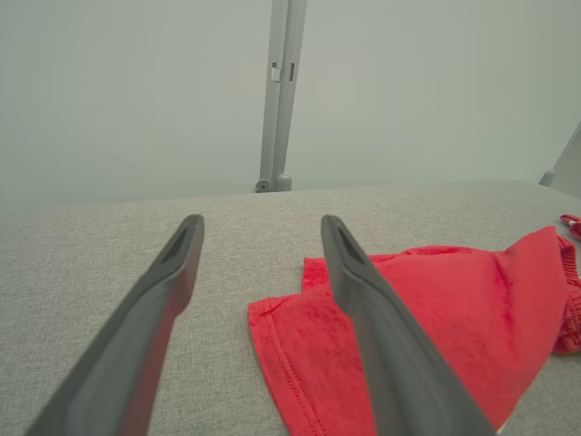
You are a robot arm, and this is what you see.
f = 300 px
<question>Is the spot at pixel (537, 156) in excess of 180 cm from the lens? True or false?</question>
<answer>false</answer>
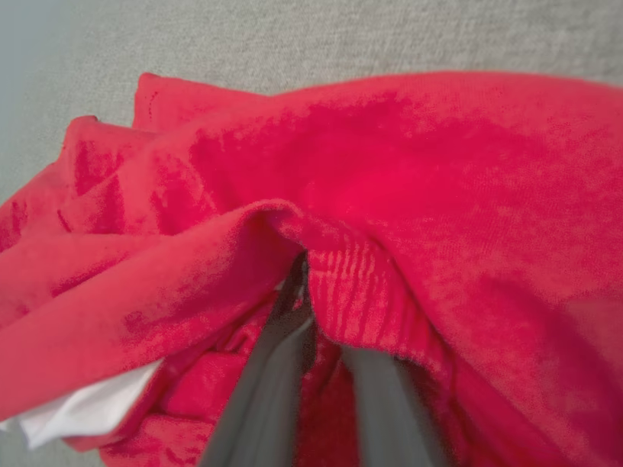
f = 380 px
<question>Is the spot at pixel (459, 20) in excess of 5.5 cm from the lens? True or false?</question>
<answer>true</answer>
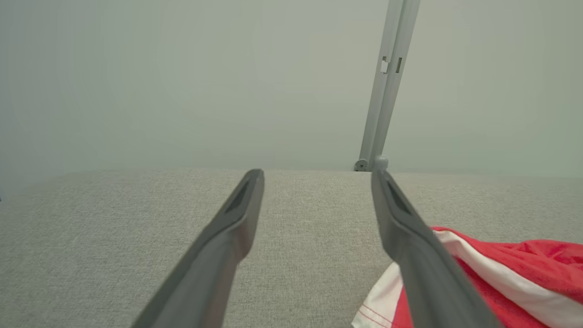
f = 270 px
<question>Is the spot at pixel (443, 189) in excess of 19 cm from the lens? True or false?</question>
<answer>true</answer>
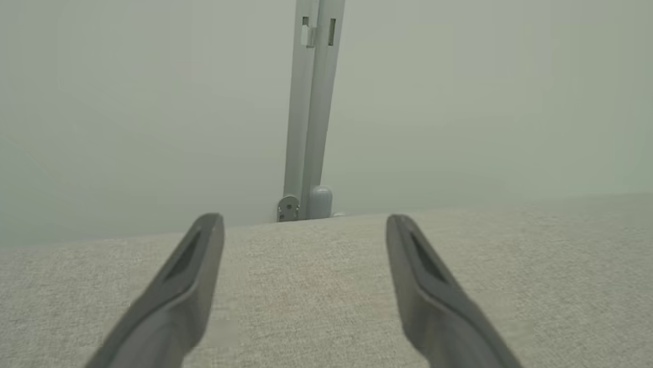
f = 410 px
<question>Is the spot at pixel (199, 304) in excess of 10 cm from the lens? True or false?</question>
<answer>false</answer>
